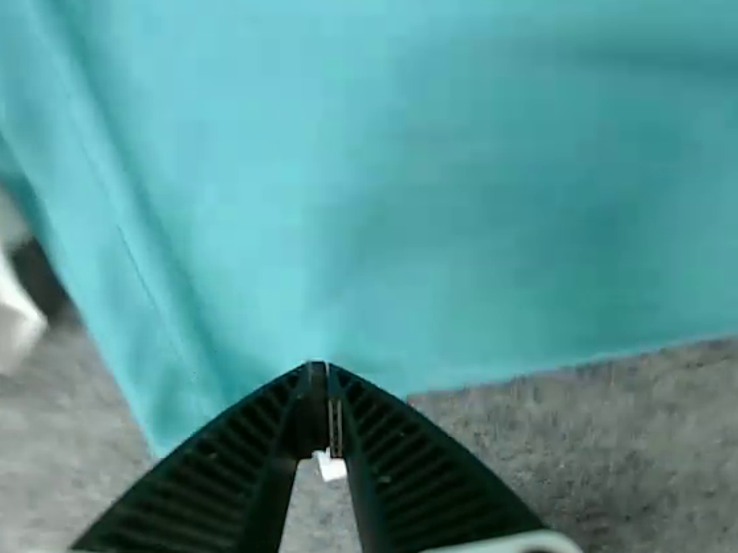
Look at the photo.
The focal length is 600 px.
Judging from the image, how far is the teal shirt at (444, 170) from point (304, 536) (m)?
~0.113 metres
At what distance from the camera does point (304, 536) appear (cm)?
~17.3 centimetres
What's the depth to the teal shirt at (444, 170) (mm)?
~128 millimetres
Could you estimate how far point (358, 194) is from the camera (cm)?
~12.9 centimetres
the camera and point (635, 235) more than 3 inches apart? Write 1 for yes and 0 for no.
1
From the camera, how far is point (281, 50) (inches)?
~4.6 inches
